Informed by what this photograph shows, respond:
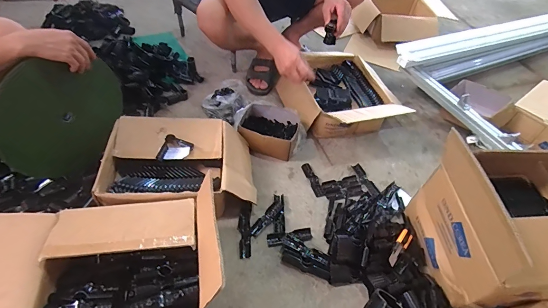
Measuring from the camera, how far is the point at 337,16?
1.08m

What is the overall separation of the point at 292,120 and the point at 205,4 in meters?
0.48

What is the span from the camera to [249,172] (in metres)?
1.00

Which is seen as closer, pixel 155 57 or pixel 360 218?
pixel 360 218

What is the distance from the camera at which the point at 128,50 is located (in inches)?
48.77

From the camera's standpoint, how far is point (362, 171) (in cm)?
111.8

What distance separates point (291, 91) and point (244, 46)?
0.858 feet

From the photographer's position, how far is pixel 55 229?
711 mm

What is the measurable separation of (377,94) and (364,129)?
0.16 m

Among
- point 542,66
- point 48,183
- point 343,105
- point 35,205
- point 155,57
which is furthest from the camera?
point 542,66

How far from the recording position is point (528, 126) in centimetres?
120.4

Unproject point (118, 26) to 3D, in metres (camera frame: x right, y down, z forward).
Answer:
(-0.714, -0.584, 1.497)

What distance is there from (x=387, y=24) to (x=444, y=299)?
4.318 feet

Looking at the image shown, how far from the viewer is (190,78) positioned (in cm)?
131.9

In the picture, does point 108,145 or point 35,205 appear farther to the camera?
point 108,145

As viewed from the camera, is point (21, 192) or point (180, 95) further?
point (180, 95)

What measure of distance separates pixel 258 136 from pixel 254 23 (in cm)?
35.1

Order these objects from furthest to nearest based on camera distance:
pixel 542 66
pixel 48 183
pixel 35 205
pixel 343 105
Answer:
pixel 542 66
pixel 343 105
pixel 48 183
pixel 35 205

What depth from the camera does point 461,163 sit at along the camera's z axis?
710mm

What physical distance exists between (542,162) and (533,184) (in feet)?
0.20

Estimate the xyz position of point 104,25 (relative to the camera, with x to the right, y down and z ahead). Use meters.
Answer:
(-0.791, -0.600, 1.524)

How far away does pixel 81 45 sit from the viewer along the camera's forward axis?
2.617 feet

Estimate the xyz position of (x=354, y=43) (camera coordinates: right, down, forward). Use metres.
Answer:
(0.406, -0.563, 1.662)
